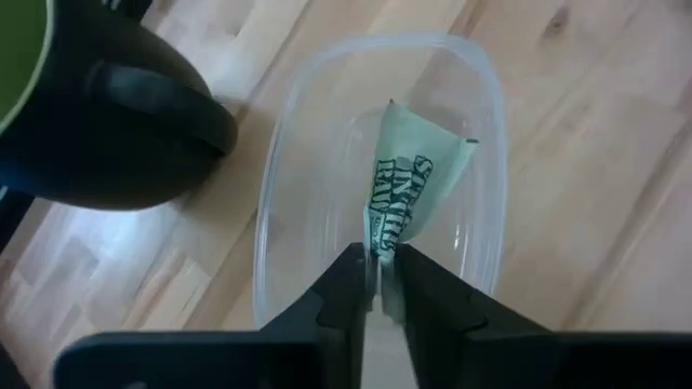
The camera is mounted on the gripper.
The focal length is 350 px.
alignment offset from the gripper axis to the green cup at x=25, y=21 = left 15.7 centimetres, then up 7.7 centimetres
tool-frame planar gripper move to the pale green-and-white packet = right 1.2 centimetres, then up 3.2 centimetres
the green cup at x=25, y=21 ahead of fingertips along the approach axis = 7.8 centimetres
